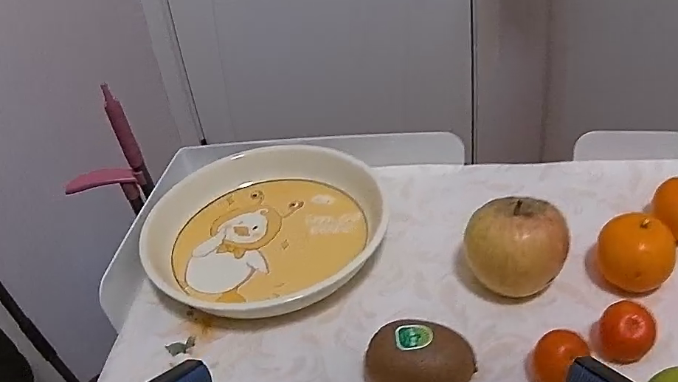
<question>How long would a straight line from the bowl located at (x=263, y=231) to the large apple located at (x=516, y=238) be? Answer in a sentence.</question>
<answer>I'd say 21.2 cm.</answer>
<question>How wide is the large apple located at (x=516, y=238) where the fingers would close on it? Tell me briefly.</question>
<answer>6.9 cm or so.</answer>
